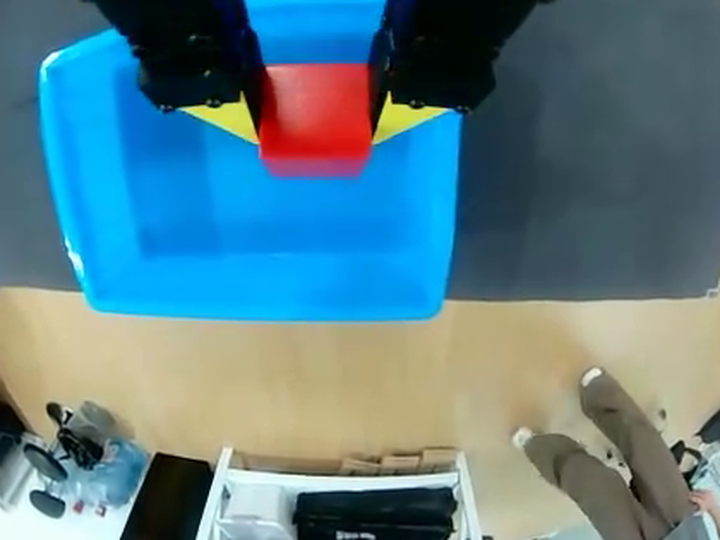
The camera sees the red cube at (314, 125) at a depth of 9.4 centimeters.
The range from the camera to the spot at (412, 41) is 6.8 centimeters.
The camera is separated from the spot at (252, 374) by 124.1 centimeters.
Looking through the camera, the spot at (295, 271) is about 22.1 centimeters away.
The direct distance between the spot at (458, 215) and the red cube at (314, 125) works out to 17.5 centimeters.
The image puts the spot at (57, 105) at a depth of 13.5 centimeters.
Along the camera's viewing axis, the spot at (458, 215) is 24.9 centimeters out.
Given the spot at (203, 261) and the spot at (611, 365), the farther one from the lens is the spot at (611, 365).
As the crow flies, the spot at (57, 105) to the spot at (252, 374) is 122.6 centimeters.
